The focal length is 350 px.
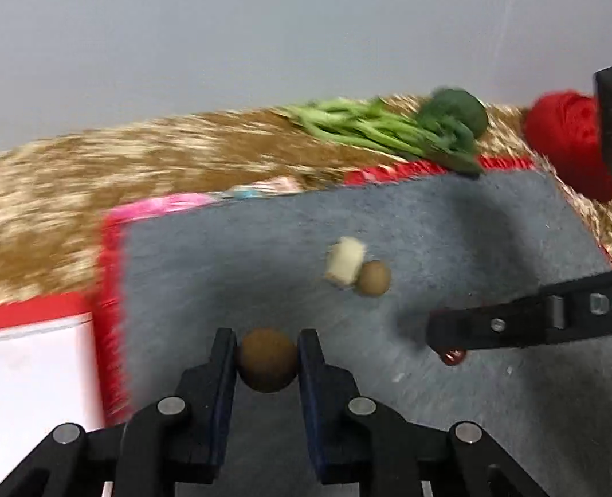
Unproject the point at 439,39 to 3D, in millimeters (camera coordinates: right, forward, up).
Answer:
(166, 345, 244)

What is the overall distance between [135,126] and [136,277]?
18.0 cm

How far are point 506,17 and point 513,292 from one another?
0.363 meters

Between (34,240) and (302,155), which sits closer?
(34,240)

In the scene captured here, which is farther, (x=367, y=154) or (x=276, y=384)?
(x=367, y=154)

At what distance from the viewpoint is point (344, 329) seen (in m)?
0.208

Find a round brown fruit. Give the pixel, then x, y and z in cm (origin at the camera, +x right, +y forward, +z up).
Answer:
[266, 360], at (-1.2, 10.8, -3.6)

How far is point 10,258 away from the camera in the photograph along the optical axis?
0.195m

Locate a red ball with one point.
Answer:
[569, 141]

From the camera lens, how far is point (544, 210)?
299 mm

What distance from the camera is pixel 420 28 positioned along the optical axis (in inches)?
12.90

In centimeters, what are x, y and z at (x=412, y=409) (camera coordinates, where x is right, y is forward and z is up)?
(6.3, 18.3, -9.2)

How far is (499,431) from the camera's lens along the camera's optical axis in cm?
17.6

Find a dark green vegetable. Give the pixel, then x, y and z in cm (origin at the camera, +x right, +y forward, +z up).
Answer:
(460, 109), at (14.9, 29.3, 12.9)

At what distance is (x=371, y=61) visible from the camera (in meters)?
0.347

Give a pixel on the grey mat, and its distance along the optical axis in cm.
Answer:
(524,423), 17.9 cm

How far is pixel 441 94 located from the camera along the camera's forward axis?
292 mm

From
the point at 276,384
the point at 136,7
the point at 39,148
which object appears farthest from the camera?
the point at 39,148

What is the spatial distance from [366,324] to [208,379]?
0.450ft

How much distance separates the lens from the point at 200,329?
0.621ft

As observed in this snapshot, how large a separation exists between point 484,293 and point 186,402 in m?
0.229
